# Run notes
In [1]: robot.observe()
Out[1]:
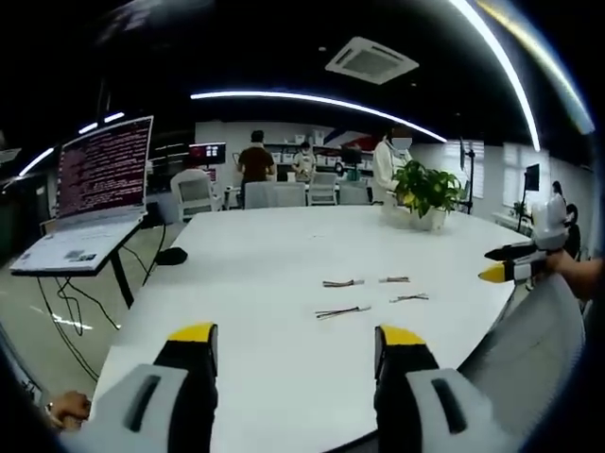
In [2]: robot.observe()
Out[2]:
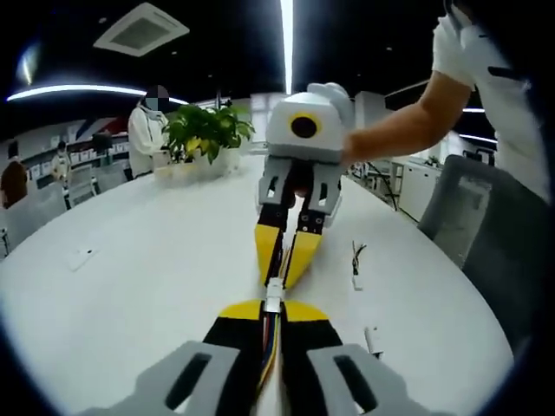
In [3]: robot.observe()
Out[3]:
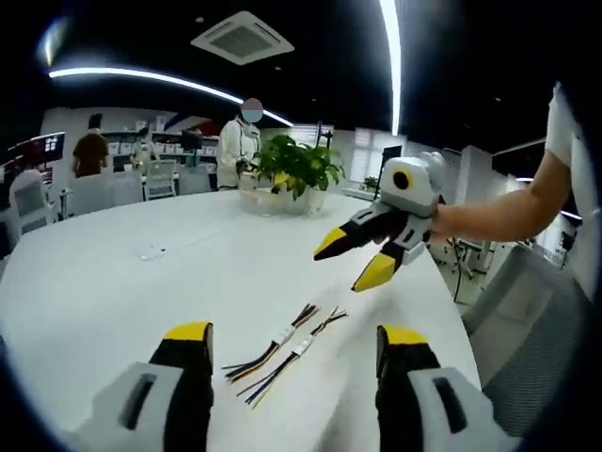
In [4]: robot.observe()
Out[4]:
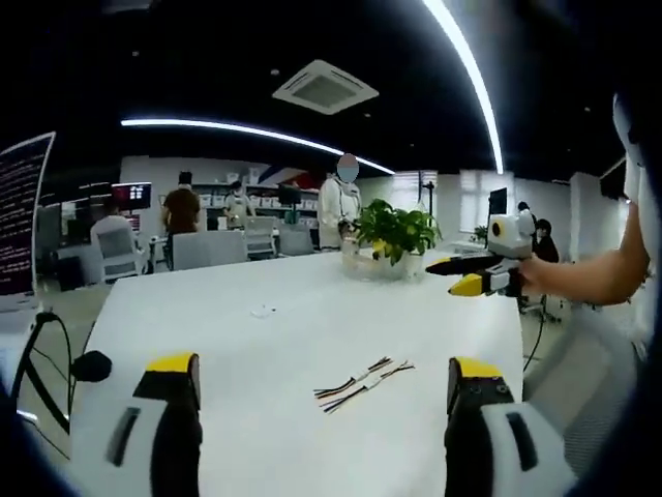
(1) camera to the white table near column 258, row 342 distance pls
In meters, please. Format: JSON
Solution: {"answer_m": 0.4}
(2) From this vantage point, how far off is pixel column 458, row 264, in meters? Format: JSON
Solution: {"answer_m": 0.3}
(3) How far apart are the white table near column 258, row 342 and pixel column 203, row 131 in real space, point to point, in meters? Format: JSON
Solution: {"answer_m": 5.2}
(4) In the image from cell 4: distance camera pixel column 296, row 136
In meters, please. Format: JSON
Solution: {"answer_m": 4.1}
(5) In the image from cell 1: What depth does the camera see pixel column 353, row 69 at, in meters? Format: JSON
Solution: {"answer_m": 2.1}
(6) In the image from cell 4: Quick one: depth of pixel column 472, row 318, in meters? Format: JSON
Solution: {"answer_m": 0.5}
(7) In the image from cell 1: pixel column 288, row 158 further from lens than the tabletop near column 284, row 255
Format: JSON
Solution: {"answer": true}
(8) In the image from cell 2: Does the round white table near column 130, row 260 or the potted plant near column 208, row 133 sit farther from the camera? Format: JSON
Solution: {"answer": "potted plant"}
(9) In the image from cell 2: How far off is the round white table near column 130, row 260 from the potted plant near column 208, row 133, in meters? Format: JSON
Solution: {"answer_m": 0.5}
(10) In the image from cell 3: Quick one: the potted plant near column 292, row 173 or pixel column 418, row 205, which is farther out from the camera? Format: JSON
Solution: {"answer": "potted plant near column 292, row 173"}
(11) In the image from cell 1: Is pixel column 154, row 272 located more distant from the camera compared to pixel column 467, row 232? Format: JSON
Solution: {"answer": false}
